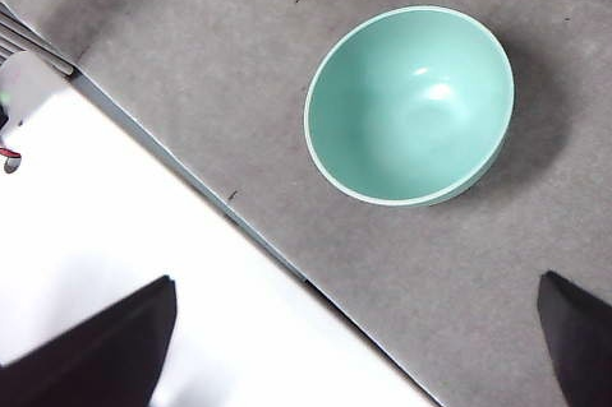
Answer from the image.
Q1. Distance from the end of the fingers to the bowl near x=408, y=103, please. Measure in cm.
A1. The bowl near x=408, y=103 is 26 centimetres away.

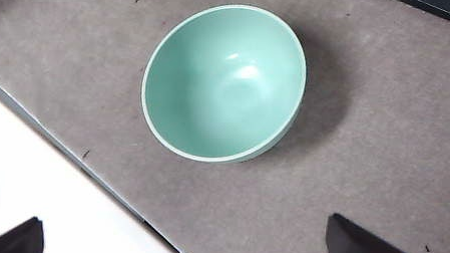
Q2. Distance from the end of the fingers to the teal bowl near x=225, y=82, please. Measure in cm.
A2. The teal bowl near x=225, y=82 is 26 centimetres away.

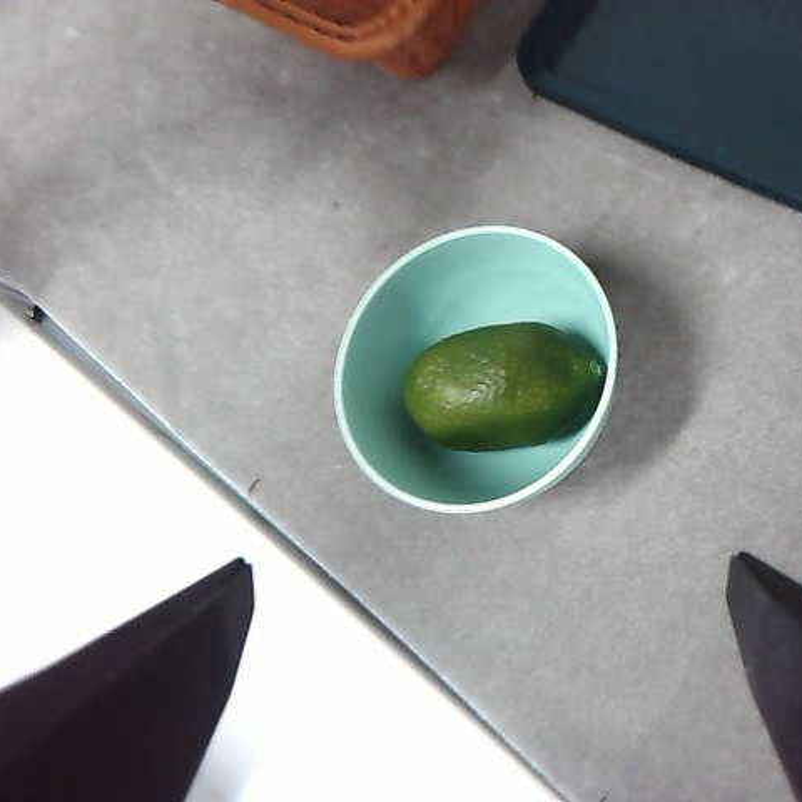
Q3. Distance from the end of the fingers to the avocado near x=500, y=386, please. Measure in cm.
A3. The avocado near x=500, y=386 is 18 centimetres away.

